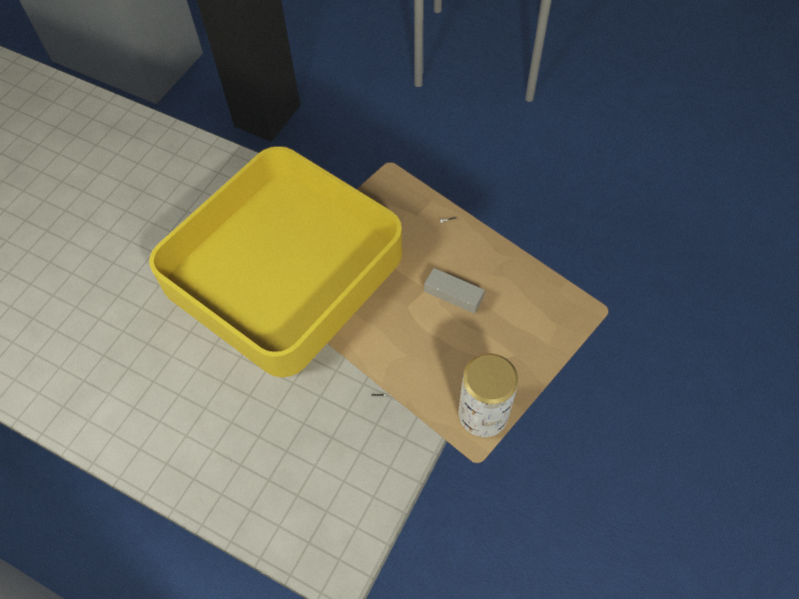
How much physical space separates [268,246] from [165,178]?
0.738ft

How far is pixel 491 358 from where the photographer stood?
0.925 metres

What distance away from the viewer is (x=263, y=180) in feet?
3.956

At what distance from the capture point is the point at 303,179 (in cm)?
120.4

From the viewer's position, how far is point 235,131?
2.535m

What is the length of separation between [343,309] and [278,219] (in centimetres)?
21.6

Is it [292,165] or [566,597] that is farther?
[566,597]

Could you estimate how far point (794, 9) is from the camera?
2.779 metres

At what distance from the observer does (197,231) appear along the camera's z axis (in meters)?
1.136

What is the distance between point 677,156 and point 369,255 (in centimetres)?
164.7

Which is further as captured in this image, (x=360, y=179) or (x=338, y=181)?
(x=360, y=179)

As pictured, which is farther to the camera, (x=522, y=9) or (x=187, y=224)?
(x=522, y=9)

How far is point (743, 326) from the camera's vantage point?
7.004 ft

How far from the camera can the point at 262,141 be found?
8.238ft

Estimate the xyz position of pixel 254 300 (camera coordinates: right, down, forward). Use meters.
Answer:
(-0.211, 0.002, 1.110)

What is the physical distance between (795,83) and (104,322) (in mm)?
2436

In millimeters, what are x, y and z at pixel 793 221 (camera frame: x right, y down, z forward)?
(1188, -236, 2311)

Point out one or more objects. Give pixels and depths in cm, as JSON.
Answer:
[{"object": "can", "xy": [487, 394], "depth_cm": 90.2}, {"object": "block", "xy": [453, 291], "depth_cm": 108.8}]
